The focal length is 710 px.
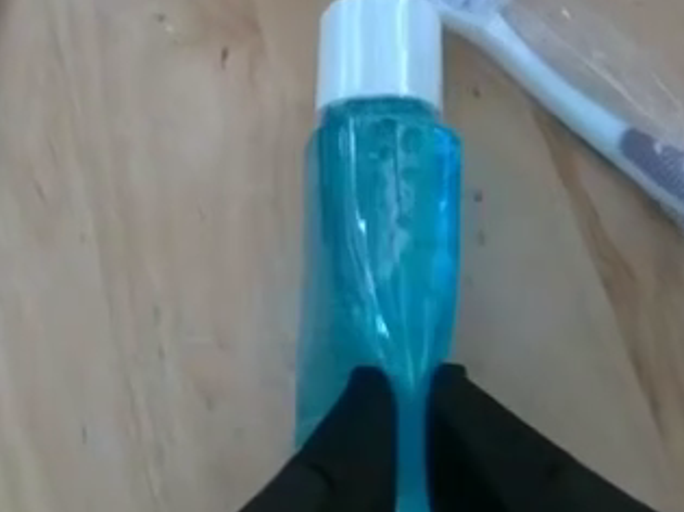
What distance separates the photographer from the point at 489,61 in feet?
0.415

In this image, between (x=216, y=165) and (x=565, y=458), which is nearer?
(x=565, y=458)

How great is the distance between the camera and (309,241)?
11.7cm

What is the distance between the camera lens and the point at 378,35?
4.74 inches

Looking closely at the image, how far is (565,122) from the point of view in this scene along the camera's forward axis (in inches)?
4.83

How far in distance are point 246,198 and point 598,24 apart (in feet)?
0.228

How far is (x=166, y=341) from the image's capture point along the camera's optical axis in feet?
0.425

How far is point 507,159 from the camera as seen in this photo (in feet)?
0.406

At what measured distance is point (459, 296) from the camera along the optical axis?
0.122m

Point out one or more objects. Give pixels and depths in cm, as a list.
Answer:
- blue mouthwash bottle [385,231]: 11.0 cm

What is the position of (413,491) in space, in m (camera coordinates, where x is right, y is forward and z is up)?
(0.010, 0.097, -0.033)

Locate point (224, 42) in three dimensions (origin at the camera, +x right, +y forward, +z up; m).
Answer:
(-0.023, 0.136, 0.041)

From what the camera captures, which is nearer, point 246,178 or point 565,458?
point 565,458

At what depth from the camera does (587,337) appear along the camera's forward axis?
0.117 meters

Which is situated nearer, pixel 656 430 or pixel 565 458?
pixel 565 458

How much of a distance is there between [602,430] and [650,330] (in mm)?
18

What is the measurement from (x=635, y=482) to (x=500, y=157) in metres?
0.058

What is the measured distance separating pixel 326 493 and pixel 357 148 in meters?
0.063
